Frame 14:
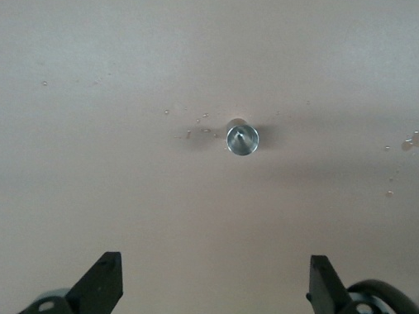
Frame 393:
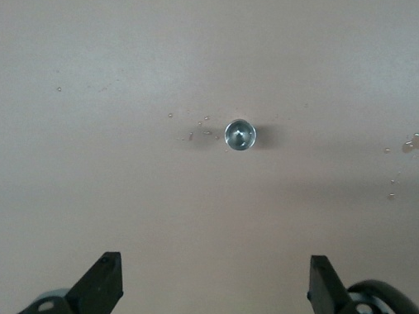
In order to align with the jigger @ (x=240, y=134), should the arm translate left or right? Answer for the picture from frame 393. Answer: Right.
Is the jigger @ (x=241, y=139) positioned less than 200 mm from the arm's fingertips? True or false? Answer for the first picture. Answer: False.
